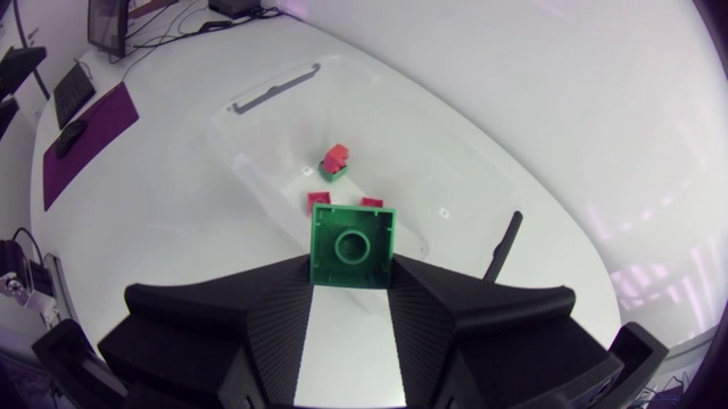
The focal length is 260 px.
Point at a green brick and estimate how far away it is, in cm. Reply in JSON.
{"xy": [357, 266], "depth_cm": 10.9}
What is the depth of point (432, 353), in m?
0.052
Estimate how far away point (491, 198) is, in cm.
25.1
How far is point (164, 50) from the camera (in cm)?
55.2
